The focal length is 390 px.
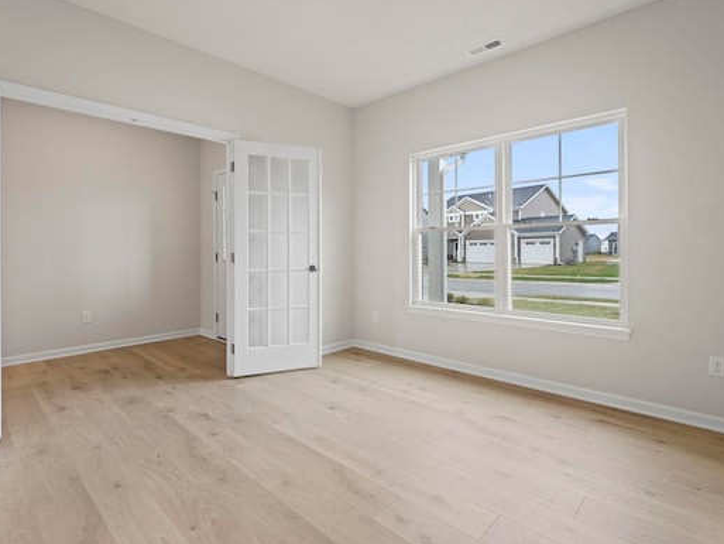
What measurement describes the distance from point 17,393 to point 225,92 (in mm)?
3031

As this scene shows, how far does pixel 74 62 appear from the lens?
108 inches

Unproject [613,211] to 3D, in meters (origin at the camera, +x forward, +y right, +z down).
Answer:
(2.88, 1.90, -0.46)

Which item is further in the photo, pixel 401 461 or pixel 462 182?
pixel 462 182

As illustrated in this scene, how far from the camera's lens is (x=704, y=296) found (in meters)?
2.47

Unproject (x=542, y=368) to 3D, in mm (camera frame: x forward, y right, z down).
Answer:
(3191, 1493, 787)

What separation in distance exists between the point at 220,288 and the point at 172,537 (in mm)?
3792

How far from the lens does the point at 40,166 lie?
4.18 metres

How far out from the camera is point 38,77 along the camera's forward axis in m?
2.62

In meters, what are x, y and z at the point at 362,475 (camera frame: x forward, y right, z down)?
(2.01, 0.00, 1.03)

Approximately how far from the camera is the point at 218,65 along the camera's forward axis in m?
3.51

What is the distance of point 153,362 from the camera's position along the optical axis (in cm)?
410

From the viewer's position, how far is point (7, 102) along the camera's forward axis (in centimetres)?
397

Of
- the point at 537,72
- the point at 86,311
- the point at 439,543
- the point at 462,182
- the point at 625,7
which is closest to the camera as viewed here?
the point at 439,543

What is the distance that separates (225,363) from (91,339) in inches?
69.5

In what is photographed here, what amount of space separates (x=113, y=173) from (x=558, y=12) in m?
4.86

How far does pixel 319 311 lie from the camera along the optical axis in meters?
3.93

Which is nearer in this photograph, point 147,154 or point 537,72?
point 537,72

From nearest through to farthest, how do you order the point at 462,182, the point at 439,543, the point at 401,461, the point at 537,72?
the point at 439,543, the point at 401,461, the point at 537,72, the point at 462,182

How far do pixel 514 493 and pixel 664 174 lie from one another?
2.29 metres

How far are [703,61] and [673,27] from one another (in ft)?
1.03

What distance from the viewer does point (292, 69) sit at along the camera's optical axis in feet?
12.2

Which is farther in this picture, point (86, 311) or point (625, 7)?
point (86, 311)
